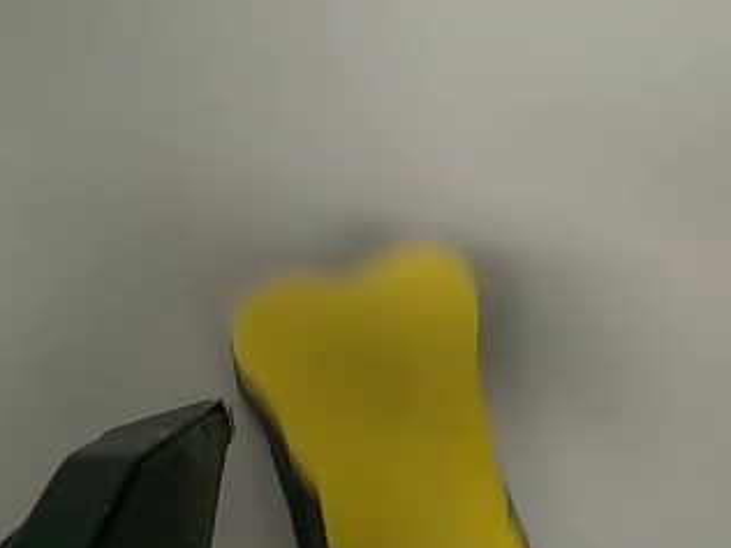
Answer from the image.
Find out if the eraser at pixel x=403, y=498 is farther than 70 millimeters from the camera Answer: yes
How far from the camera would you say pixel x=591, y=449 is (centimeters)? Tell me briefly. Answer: In camera coordinates, pixel x=591, y=449 has a depth of 15.1 centimeters.
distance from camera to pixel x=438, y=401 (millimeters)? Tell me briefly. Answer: Seen from the camera, pixel x=438, y=401 lies at a depth of 146 millimeters.
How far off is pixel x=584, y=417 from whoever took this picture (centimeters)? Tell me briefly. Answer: Along the camera's viewing axis, pixel x=584, y=417 is 15.3 centimeters out.
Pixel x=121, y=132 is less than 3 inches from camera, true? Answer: no
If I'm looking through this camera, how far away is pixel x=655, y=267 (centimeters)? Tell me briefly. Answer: Relative to the camera, pixel x=655, y=267 sits at a depth of 16.5 centimeters.
